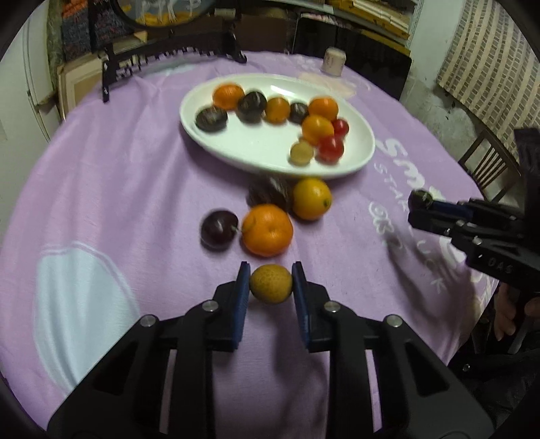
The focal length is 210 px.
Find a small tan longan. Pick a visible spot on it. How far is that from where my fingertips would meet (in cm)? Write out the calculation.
Where the fingertips would meet: pixel (269, 268), depth ~ 13.1 cm
Small tan longan: pixel (271, 284), depth ~ 11.2 cm
Ahead = object depth - fingertip depth = 11.2 - 13.1 = -1.9 cm
Right of the fingertips ~ 0.1 cm
Down from the fingertips ~ 0.4 cm
Total distance = sqrt(ahead**2 + right**2 + down**2) = sqrt((-1.9)**2 + 0.1**2 + 0.4**2) = 1.9 cm
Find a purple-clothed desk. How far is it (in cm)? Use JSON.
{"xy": [101, 176], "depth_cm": 17.6}
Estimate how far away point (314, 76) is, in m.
0.462
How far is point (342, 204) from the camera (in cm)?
20.5
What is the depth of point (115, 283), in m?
0.119
